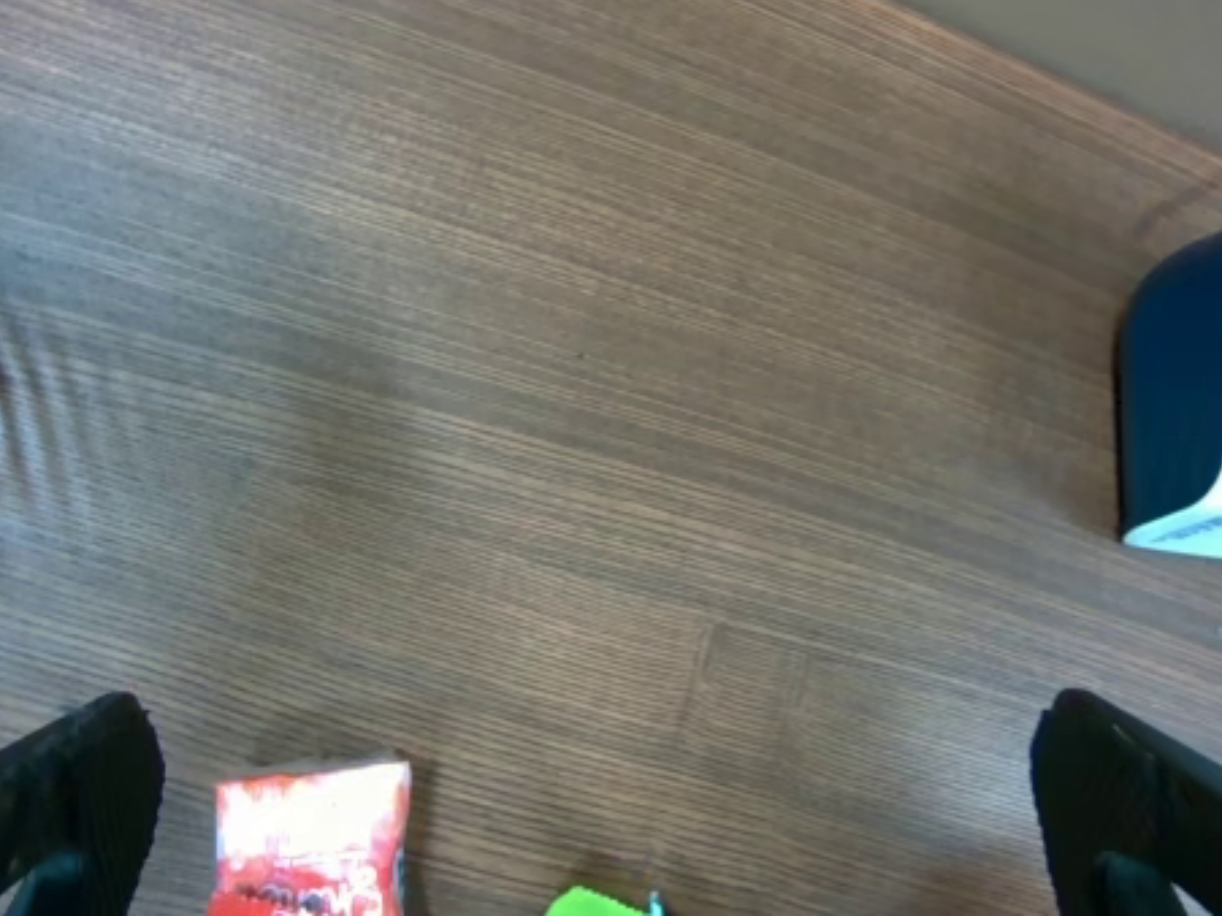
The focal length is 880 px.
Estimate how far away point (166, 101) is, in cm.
30.7
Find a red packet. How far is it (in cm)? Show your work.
Position in the image: (312, 822)
Edges: (218, 838), (402, 838)
Size in the image = 402 - 218 = 184 px
Actual size ≈ 4.8 cm
Distance = focal length · actual size / size in the image = 880 · 4.8 / 184 = 23.0 cm
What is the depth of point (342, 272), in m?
0.306
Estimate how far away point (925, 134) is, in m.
0.376
